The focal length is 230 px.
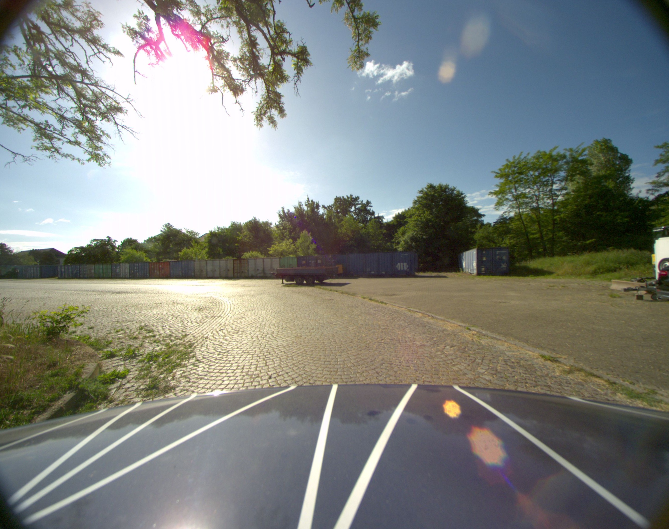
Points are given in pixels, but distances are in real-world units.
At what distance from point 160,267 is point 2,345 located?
131ft

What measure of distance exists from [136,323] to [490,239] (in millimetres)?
52125

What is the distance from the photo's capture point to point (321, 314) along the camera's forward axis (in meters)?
7.70

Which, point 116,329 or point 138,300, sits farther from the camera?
point 138,300

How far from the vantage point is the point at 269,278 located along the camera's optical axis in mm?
28224

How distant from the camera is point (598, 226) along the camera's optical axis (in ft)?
86.3

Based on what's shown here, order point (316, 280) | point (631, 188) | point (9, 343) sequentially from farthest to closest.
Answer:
point (631, 188)
point (316, 280)
point (9, 343)

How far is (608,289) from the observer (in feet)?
37.9

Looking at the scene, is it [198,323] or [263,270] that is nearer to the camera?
[198,323]

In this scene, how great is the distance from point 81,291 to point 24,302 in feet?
27.4

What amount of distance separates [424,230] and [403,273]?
575 inches

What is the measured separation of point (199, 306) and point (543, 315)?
40.9 ft

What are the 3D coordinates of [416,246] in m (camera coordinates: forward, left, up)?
(35.61, -12.18, 3.11)

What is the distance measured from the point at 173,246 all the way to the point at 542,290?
7563cm

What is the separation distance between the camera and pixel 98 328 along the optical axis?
22.0 ft

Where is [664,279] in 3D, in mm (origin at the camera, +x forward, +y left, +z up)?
(5770, -8079, -313)

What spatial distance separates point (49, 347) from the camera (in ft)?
14.3

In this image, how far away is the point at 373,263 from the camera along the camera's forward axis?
996 inches

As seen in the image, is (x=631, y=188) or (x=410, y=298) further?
(x=631, y=188)

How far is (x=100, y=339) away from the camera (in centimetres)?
575

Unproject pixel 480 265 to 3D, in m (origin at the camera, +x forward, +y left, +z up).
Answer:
(21.50, -13.24, 0.10)

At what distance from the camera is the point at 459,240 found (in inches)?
1449

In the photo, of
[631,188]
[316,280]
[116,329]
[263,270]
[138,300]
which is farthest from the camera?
[631,188]
